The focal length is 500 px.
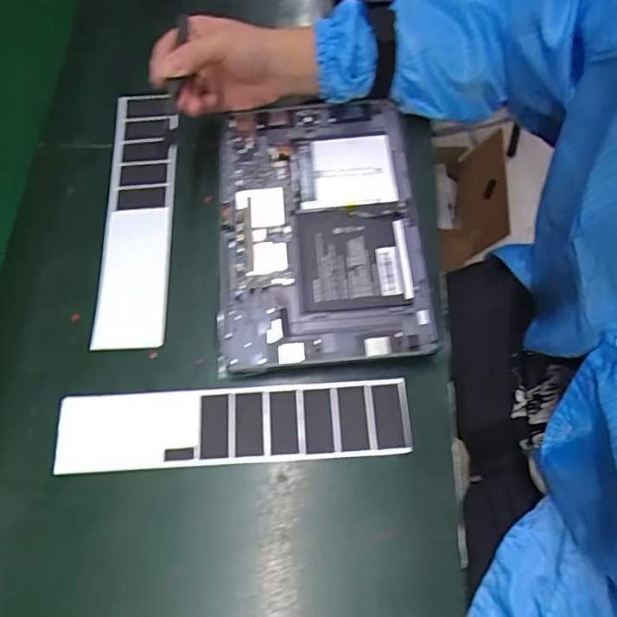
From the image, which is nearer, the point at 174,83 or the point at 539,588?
the point at 174,83

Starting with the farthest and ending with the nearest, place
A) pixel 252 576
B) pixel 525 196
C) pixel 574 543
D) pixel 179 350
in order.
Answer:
pixel 525 196
pixel 574 543
pixel 179 350
pixel 252 576

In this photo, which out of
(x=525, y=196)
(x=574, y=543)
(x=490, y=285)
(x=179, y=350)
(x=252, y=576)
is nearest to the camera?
(x=252, y=576)

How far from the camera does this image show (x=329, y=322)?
40.1 cm

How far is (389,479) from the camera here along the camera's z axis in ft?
1.201

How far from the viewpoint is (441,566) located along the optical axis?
0.345 metres

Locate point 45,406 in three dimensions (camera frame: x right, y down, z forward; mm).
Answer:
(-208, 77, 392)

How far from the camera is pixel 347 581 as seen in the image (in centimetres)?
34.5

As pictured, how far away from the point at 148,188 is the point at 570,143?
14.28 inches

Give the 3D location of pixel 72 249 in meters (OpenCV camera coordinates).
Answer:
(-0.224, -0.056, 0.472)

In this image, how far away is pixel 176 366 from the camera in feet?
1.319

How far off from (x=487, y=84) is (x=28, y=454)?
50.3 cm

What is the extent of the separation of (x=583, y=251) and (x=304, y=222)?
217mm

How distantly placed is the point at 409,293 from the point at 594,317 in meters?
0.135

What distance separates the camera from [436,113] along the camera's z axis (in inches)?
18.47

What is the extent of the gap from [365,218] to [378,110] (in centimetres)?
12.3

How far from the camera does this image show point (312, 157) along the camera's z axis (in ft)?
1.522

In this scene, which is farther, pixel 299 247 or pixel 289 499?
pixel 299 247

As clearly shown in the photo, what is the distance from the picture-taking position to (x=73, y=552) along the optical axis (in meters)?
0.363

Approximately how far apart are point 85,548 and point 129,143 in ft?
1.193

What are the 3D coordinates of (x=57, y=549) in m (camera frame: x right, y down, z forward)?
(-0.184, 0.176, 0.364)

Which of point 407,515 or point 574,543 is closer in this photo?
point 407,515

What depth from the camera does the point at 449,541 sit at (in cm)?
35.0
